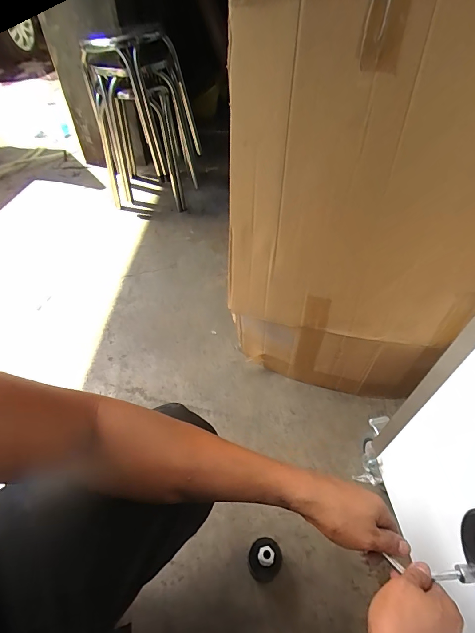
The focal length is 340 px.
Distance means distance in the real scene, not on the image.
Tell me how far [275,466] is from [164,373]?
626 mm

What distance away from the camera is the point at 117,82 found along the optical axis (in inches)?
43.18

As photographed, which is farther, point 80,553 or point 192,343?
point 192,343

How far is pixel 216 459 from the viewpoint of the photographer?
356 mm

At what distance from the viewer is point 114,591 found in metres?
0.392

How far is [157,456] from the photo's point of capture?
34.2 centimetres

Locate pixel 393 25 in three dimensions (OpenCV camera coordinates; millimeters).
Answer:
(207, -386, 447)

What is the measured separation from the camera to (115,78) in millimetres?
1088

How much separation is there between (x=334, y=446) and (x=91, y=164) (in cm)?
169.4

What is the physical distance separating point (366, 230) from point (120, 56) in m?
0.959

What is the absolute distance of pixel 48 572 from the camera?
38.1cm

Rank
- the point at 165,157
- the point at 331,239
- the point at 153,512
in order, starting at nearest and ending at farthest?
the point at 153,512
the point at 331,239
the point at 165,157

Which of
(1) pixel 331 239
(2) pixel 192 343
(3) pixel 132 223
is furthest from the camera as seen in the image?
(3) pixel 132 223

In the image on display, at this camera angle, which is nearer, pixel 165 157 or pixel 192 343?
pixel 192 343

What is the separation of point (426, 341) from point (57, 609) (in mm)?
725

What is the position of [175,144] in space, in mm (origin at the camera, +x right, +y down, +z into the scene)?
(-286, -788, 1548)

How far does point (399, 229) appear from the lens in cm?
58.8

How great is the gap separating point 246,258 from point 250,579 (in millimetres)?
618

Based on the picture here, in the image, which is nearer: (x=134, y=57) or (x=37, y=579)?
(x=37, y=579)

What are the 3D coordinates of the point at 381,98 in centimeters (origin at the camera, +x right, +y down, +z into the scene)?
(21.0, -31.6, 49.0)

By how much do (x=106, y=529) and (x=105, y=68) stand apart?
1307 mm

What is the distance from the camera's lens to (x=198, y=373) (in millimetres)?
924

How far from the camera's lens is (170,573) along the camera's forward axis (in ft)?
2.077
